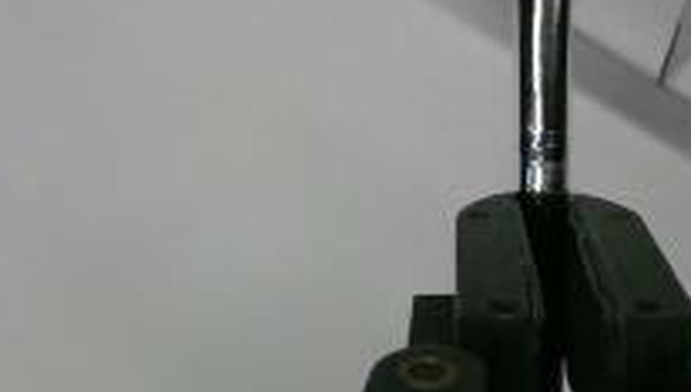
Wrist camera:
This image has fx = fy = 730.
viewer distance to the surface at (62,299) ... 9 inches
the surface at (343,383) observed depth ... 8 inches
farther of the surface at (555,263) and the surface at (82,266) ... the surface at (82,266)
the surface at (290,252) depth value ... 9 inches
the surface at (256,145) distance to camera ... 9 inches
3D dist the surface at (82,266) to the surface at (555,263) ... 7 inches
